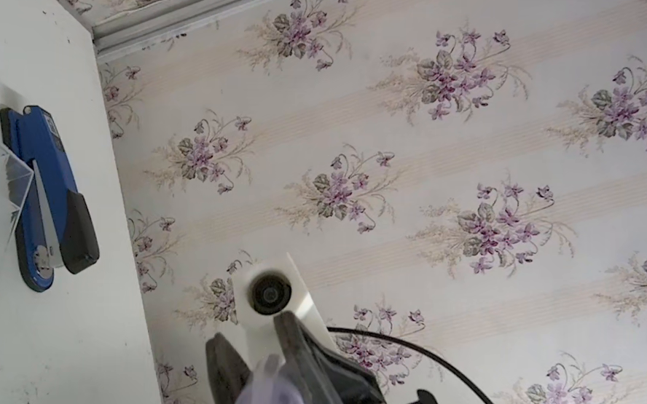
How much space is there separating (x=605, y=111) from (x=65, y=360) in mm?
744

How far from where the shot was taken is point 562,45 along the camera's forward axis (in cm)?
77.3

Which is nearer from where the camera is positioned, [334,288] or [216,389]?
[216,389]

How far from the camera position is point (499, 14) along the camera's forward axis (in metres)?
0.776

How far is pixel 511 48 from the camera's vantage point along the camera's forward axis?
77.2 cm

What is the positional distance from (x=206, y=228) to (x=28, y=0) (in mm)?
367

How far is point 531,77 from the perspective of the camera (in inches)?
30.21

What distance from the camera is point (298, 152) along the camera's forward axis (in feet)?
2.464

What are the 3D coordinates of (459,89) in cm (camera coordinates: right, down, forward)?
(18.3, -14.6, 76.4)

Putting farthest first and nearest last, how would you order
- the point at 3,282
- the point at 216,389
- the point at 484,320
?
the point at 484,320, the point at 3,282, the point at 216,389

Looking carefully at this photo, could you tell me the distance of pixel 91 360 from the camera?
45.3cm

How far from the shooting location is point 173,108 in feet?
2.484

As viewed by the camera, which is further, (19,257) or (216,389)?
(19,257)

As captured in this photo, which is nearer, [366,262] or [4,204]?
[4,204]

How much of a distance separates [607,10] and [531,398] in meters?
0.505

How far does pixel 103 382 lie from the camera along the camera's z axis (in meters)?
0.467

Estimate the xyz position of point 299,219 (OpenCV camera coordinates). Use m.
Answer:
(-0.041, 0.026, 0.739)

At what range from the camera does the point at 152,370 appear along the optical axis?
1.947ft

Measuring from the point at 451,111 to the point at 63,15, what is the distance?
543 mm

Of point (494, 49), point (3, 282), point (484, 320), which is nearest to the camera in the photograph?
point (3, 282)

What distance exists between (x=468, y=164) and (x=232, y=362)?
0.665 metres

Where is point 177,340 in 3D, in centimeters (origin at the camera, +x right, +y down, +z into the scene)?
(-22.5, 19.9, 71.1)

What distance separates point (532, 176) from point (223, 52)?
478 mm
